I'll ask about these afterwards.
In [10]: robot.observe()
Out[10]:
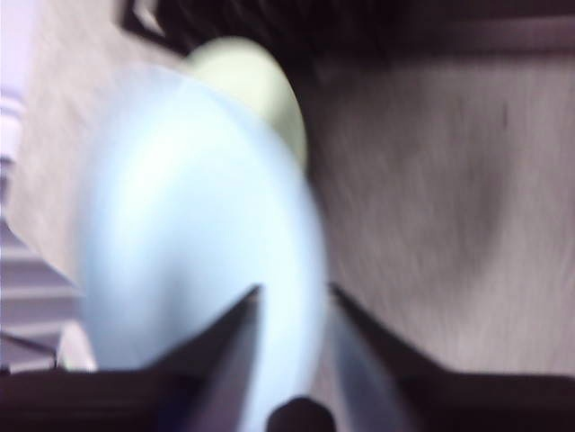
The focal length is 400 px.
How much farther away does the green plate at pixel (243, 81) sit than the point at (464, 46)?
0.082m
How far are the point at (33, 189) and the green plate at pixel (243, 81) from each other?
0.530m
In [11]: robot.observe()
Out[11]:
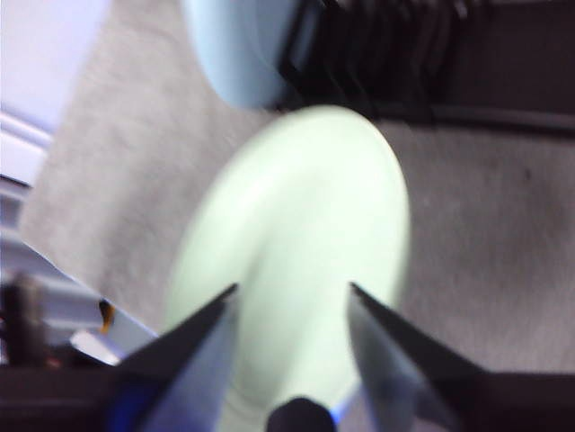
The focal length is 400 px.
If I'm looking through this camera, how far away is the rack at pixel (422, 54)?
0.295m
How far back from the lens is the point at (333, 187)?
0.267m
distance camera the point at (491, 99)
0.335m
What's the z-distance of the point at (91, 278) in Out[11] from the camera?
0.568m
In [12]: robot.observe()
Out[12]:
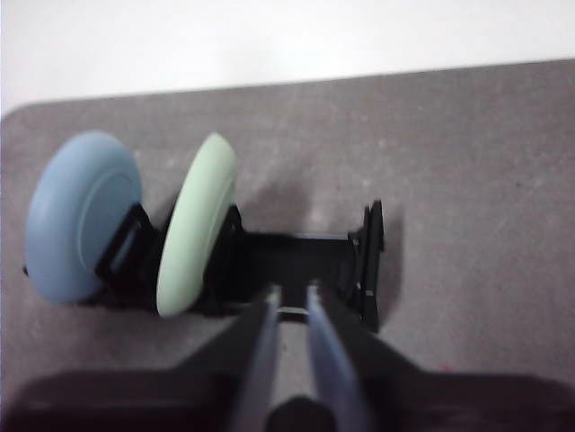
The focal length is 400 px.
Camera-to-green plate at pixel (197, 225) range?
0.349m
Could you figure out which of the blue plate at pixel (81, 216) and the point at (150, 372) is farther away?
the blue plate at pixel (81, 216)
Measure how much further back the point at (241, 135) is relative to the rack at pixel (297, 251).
0.196m
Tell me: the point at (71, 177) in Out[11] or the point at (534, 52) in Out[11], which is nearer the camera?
the point at (534, 52) in Out[11]
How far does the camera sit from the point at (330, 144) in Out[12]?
0.638m
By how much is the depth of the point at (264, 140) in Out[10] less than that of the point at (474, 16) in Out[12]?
0.447m
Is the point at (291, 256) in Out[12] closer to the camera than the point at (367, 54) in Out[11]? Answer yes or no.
no
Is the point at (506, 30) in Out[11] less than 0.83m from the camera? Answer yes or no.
yes
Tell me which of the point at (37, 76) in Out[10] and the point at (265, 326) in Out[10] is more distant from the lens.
the point at (37, 76) in Out[10]
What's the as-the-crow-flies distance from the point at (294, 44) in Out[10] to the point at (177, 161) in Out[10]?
0.132m
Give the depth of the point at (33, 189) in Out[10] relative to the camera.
0.670m
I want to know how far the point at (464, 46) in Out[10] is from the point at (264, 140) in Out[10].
0.133m
